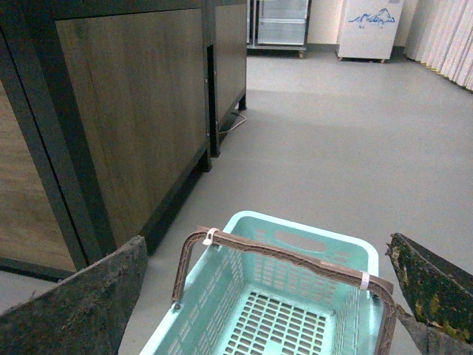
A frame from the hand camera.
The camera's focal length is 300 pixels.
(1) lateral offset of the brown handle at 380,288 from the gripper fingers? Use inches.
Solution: 6.3 inches right
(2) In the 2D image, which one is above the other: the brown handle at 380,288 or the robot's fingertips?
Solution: the robot's fingertips
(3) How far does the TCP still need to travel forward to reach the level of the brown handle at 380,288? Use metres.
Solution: 0.155 metres
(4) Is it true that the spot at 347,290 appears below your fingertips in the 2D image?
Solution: yes
